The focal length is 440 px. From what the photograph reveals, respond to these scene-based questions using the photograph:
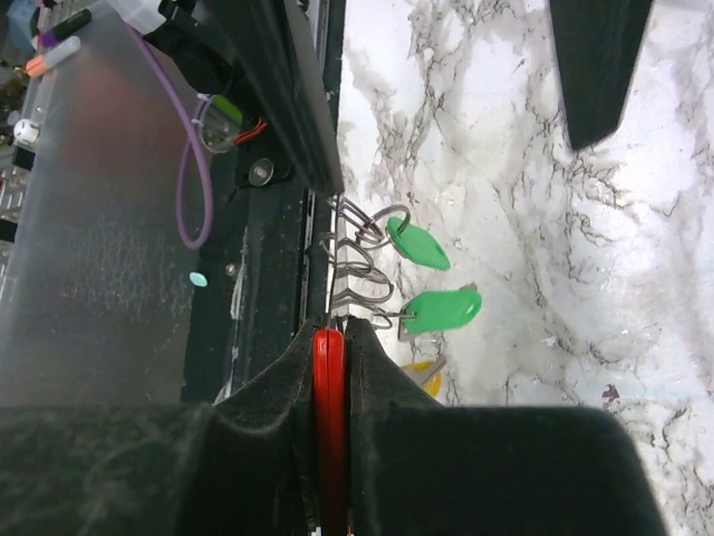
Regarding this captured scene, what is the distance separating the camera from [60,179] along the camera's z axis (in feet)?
2.052

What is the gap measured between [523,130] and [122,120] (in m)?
0.525

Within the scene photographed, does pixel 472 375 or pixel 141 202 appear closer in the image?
pixel 472 375

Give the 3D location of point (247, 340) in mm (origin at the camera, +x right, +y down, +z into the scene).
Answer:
(-105, 64, 404)

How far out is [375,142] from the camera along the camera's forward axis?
393mm

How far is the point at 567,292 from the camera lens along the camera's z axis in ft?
0.959

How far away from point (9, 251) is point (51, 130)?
0.648ft

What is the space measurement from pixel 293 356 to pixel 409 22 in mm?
402

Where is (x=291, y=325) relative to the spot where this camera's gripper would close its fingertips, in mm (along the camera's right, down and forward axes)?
(-55, 29, 239)

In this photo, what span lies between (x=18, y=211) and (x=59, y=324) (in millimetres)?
244

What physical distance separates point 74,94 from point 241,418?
79.3 centimetres

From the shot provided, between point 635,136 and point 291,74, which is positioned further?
point 635,136

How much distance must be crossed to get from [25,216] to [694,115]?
0.807 metres

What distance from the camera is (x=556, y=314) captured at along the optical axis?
0.959 feet

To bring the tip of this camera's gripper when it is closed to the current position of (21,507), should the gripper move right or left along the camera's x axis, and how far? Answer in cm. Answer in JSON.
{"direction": "left", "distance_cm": 1.7}

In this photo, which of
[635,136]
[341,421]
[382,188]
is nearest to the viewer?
[341,421]

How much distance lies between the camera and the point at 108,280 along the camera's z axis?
517 millimetres

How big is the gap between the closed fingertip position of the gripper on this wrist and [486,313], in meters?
0.190

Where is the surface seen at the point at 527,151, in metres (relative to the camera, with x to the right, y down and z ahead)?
(0.126, -0.090, 0.328)

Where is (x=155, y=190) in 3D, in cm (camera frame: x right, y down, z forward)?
(-24.4, -9.6, 51.8)

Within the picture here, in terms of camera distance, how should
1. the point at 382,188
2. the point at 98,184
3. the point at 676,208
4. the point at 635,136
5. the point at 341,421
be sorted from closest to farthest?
the point at 341,421
the point at 676,208
the point at 635,136
the point at 382,188
the point at 98,184

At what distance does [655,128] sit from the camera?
0.957 ft

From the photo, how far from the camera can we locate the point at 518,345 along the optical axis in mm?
298

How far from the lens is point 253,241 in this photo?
0.427m

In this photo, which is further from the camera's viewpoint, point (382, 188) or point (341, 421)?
point (382, 188)

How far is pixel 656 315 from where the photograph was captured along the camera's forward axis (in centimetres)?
26.6

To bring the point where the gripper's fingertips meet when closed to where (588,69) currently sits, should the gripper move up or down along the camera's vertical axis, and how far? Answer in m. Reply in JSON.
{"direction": "up", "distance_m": 0.064}
